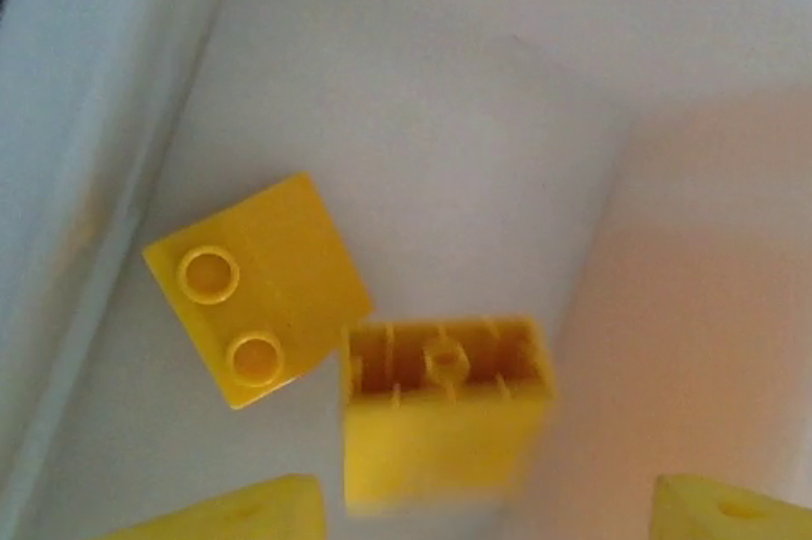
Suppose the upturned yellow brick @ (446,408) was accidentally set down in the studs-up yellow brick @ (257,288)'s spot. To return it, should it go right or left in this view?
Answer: right
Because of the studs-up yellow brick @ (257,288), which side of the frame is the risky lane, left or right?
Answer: left
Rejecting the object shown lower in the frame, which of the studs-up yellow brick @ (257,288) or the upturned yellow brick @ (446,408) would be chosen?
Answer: the studs-up yellow brick
